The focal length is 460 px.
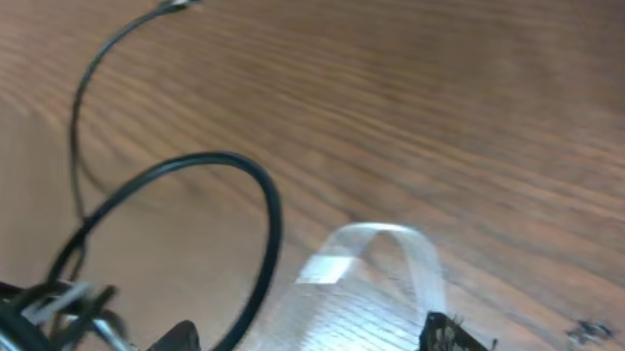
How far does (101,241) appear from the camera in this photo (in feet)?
1.241

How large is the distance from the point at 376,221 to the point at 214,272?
4.92 inches

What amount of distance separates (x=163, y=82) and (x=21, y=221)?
0.217 metres

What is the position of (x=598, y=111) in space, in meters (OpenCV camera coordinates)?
(0.138, -0.031, 0.228)

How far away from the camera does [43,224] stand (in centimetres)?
41.7

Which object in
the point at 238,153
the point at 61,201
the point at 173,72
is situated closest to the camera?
the point at 238,153

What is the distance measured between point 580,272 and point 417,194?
0.088m

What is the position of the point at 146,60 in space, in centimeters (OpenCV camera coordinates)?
(-13.6, -9.4, 37.5)

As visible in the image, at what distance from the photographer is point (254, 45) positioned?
0.326 metres

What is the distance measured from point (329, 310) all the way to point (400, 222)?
2.75 inches

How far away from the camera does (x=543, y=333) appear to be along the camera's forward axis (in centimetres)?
22.6

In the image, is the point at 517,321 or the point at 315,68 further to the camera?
the point at 315,68

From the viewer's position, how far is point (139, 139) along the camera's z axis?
1.212 feet

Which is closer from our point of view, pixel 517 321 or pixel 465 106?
pixel 517 321

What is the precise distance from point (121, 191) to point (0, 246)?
18.4 cm

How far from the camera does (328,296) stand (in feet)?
0.919

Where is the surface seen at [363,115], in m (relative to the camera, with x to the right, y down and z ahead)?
(0.031, -0.036, 0.283)

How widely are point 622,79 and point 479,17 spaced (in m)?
0.077

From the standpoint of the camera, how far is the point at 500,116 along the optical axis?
24.8cm

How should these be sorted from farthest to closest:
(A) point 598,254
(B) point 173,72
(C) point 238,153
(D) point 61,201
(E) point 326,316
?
(D) point 61,201, (B) point 173,72, (C) point 238,153, (E) point 326,316, (A) point 598,254

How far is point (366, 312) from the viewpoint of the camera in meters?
0.268

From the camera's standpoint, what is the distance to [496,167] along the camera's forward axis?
0.245 meters

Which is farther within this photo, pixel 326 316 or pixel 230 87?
pixel 230 87
